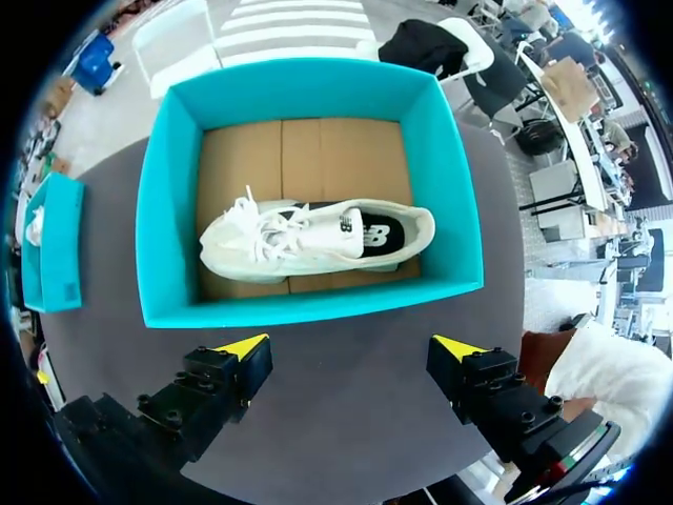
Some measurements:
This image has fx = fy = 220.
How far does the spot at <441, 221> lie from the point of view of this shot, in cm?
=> 28.6 cm
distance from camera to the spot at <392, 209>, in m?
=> 0.247 m
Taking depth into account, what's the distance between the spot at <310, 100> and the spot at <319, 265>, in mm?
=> 252 mm
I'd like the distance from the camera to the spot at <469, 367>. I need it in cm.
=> 7.0 cm
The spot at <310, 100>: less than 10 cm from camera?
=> No
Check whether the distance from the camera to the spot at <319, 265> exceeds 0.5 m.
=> No
